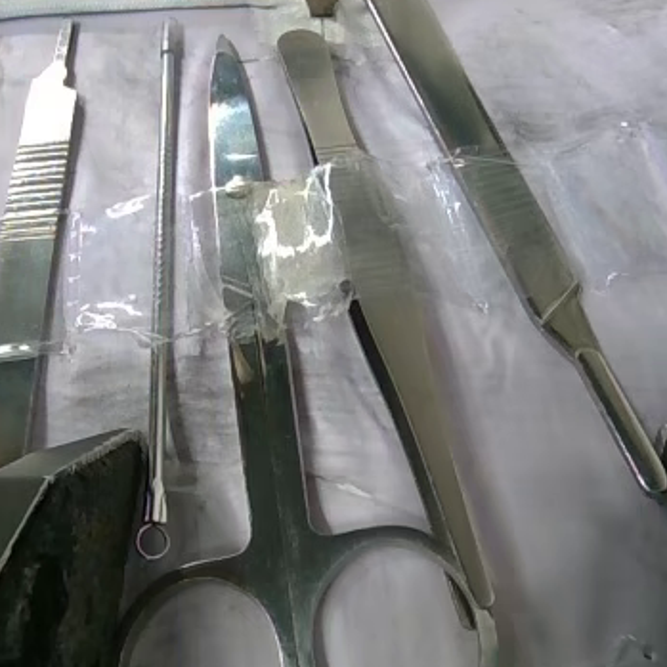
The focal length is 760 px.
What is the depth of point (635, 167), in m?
0.128
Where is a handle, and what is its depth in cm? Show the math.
Pixel: (625, 425)
Edge pixels: (585, 349), (661, 493)
Size in the image = √((661 − 585)² + (493 − 349)²) = 163 px
Physical size ≈ 2.4 cm
Depth = focal length × physical size ÷ size in the image = 760 × 2.4 ÷ 163 = 11.2 cm
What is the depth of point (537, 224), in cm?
12.2
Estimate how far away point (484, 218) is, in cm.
12.3
